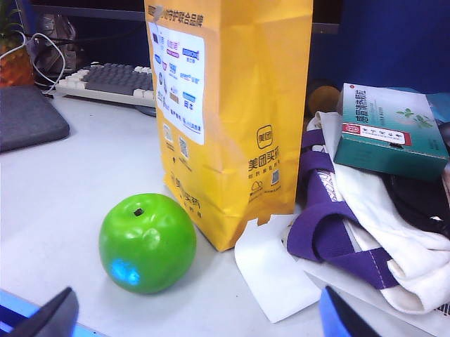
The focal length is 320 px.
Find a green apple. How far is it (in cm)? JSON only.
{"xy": [148, 240], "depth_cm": 24.8}
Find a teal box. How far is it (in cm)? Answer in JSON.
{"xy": [391, 135], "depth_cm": 34.5}
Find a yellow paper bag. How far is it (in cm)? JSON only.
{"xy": [228, 59], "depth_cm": 23.2}
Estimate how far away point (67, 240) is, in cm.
33.3
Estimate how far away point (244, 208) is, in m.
0.290
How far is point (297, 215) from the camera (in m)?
0.331
